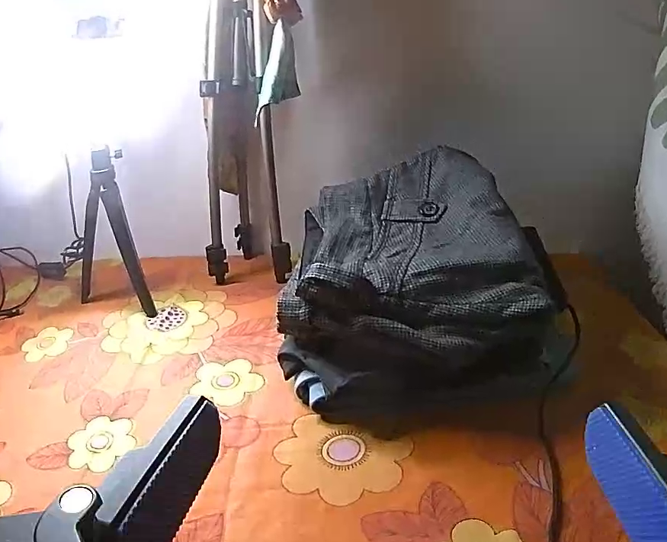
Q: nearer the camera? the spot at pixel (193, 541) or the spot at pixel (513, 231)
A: the spot at pixel (193, 541)
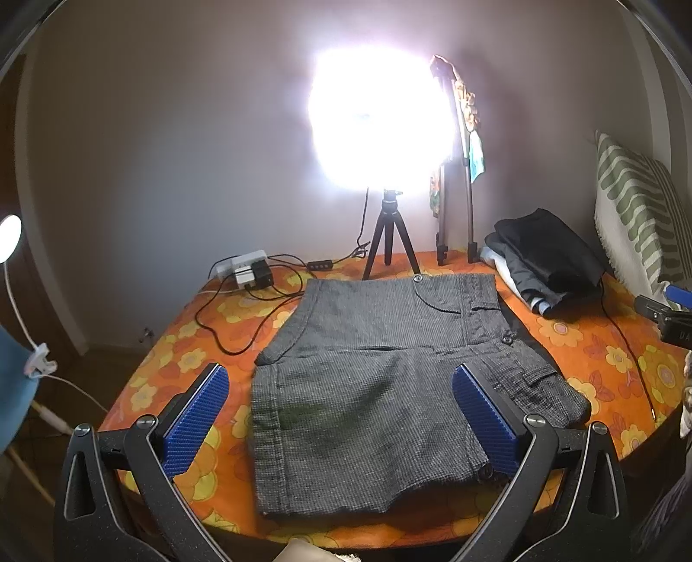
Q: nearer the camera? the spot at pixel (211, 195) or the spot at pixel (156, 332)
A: the spot at pixel (211, 195)
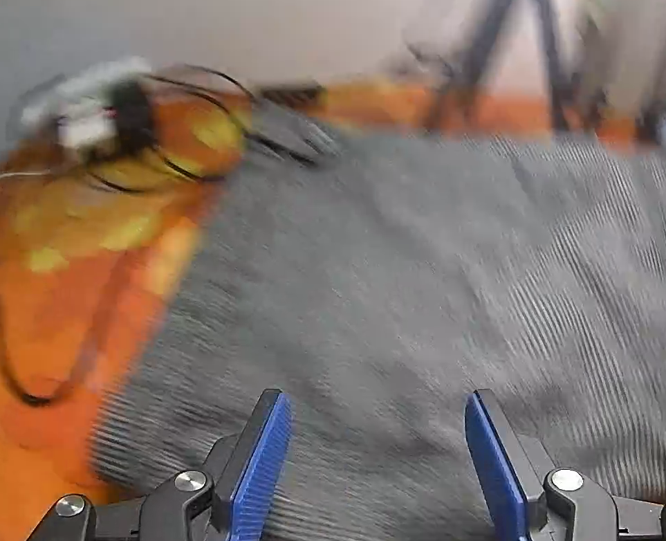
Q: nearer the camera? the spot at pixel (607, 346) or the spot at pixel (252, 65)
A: the spot at pixel (607, 346)
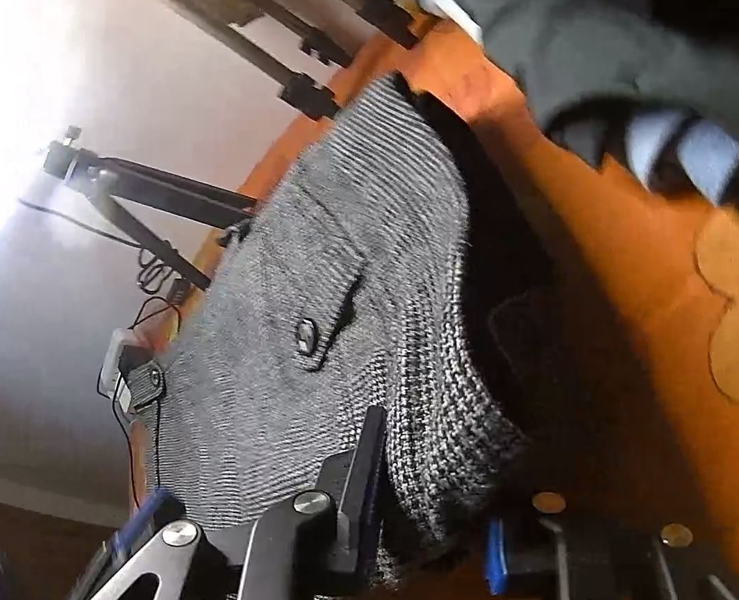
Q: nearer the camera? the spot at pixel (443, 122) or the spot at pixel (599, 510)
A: the spot at pixel (599, 510)
